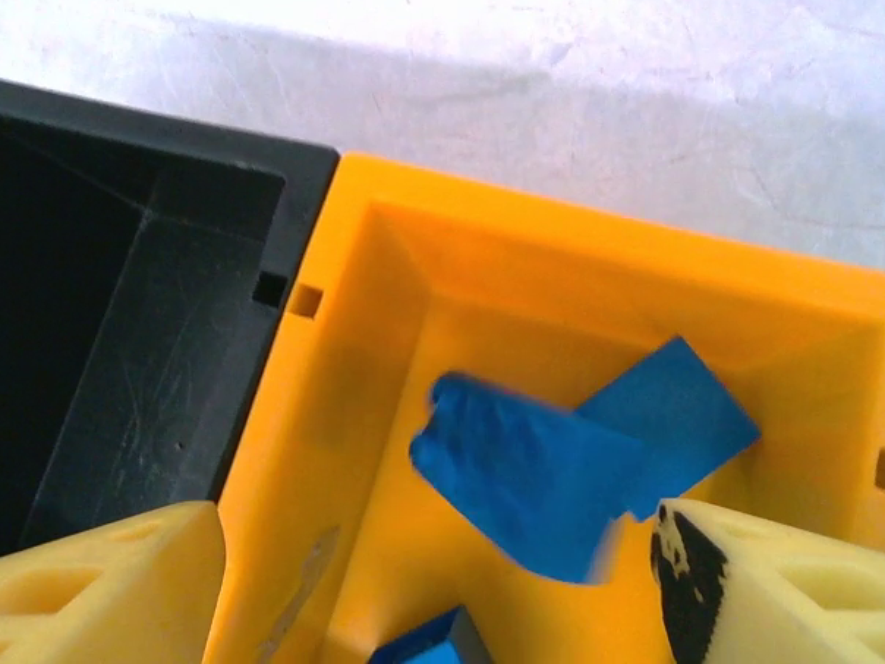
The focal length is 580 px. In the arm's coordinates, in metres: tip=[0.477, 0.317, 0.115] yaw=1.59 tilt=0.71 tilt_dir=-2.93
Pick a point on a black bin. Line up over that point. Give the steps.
Black bin: at (112, 298)
Where the gripper would land: (470, 504)
Offset right in the picture ≈ -0.140 m
Offset up in the picture ≈ 0.071 m
Picture right, in the arm's axes = (cos(yaw), sin(yaw)) = (cos(1.59), sin(1.59)) = (-0.019, 1.000)
Picture up, in the arm's axes = (-sin(yaw), cos(yaw)) = (-1.000, -0.019)
Move = offset right × picture right + offset up × picture up = -0.140 × (-0.019, 1.000) + 0.071 × (-1.000, -0.019) = (-0.068, -0.141) m
Goal = tip + move = (0.477, 0.317) + (-0.068, -0.141) = (0.409, 0.176) m
Distance to move = √((-0.068)² + (-0.141)²) = 0.157 m
Lined up already (within 0.02 m)? 0.157 ≥ 0.02, so no
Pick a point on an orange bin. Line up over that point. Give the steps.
Orange bin: at (390, 254)
Where the gripper would land: (470, 504)
Offset right in the picture ≈ -0.016 m
Offset up in the picture ≈ 0.060 m
Picture right, in the arm's axes = (cos(yaw), sin(yaw)) = (cos(1.59), sin(1.59)) = (-0.019, 1.000)
Picture up, in the arm's axes = (-sin(yaw), cos(yaw)) = (-1.000, -0.019)
Move = offset right × picture right + offset up × picture up = -0.016 × (-0.019, 1.000) + 0.060 × (-1.000, -0.019) = (-0.060, -0.017) m
Goal = tip + move = (0.477, 0.317) + (-0.060, -0.017) = (0.417, 0.300) m
Distance to move = √((-0.060)² + (-0.017)²) = 0.062 m
Lined up already (within 0.02 m)? 0.062 ≥ 0.02, so no
